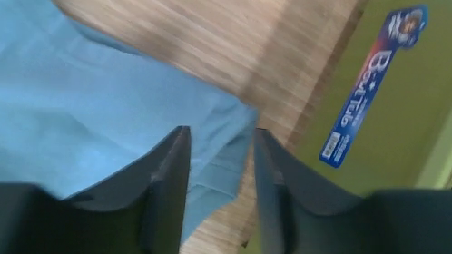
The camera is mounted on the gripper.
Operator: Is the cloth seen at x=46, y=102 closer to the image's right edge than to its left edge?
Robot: no
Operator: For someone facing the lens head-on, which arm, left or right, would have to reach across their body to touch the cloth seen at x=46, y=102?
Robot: left
